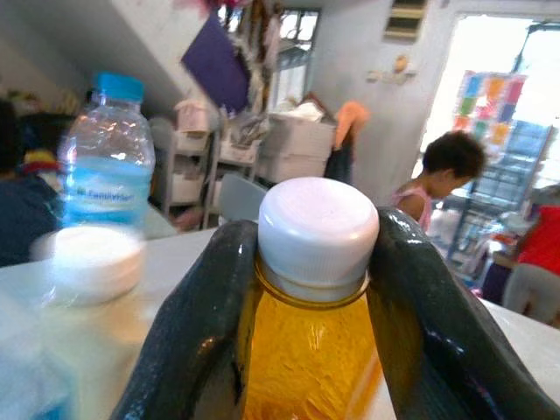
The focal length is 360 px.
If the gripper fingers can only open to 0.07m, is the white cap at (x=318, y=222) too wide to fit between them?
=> No.
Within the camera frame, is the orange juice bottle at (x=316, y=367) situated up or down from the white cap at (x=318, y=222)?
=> Down.
